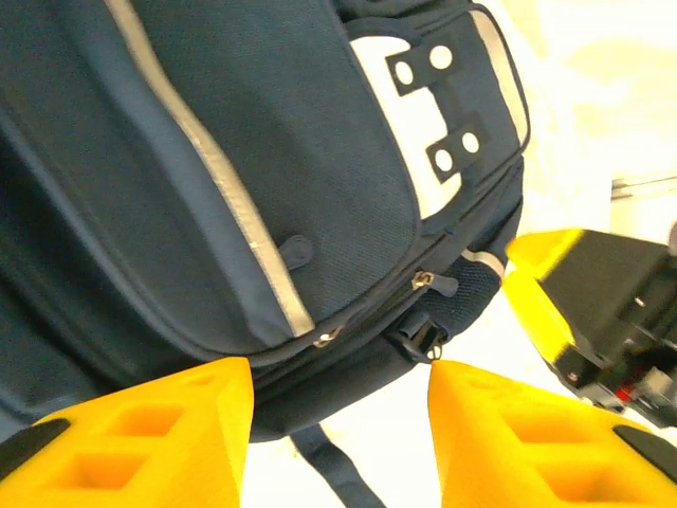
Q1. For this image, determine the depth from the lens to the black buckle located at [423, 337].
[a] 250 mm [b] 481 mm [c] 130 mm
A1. [a] 250 mm

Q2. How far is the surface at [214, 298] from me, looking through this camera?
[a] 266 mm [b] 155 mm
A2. [b] 155 mm

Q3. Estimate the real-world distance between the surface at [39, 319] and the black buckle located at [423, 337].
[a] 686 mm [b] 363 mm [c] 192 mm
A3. [c] 192 mm

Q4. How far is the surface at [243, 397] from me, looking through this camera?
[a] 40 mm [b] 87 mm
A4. [b] 87 mm

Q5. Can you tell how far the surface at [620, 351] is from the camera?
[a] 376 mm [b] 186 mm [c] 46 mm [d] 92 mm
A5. [b] 186 mm

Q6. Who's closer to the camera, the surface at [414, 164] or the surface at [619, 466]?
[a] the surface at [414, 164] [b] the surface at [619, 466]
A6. [b] the surface at [619, 466]

